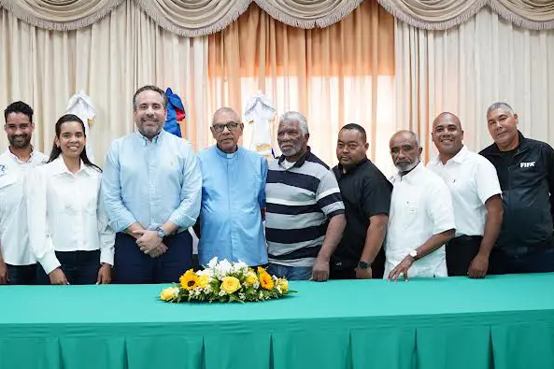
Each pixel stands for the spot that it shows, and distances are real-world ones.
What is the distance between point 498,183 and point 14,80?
12.6 feet

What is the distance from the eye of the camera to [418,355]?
2386 millimetres

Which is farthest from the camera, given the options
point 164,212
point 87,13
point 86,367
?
point 87,13

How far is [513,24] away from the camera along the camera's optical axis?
5.74 meters

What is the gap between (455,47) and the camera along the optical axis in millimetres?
5680

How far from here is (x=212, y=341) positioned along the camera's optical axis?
2265 millimetres

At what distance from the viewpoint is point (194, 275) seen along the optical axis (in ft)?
8.55

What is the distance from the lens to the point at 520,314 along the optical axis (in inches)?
96.8

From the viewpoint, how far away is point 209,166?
3.37 metres

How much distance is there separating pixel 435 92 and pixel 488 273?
239 cm

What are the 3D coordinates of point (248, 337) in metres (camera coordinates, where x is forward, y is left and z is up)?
(2.28, 0.10, -0.54)

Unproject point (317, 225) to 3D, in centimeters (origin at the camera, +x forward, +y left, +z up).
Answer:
(330, -20, -21)

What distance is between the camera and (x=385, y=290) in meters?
2.84

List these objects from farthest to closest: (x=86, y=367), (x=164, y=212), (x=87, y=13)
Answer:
(x=87, y=13)
(x=164, y=212)
(x=86, y=367)

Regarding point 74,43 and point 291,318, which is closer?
point 291,318

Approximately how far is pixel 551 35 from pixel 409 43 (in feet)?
4.02

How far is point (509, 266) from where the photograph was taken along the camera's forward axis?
363 centimetres

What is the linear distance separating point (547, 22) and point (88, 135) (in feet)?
13.0

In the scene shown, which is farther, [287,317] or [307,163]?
[307,163]

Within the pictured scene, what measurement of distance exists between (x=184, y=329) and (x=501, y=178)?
2.21 metres

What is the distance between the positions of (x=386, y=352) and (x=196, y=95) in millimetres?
3464

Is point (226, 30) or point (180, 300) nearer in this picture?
point (180, 300)

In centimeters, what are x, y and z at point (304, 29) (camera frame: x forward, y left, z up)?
(562, -22, 133)
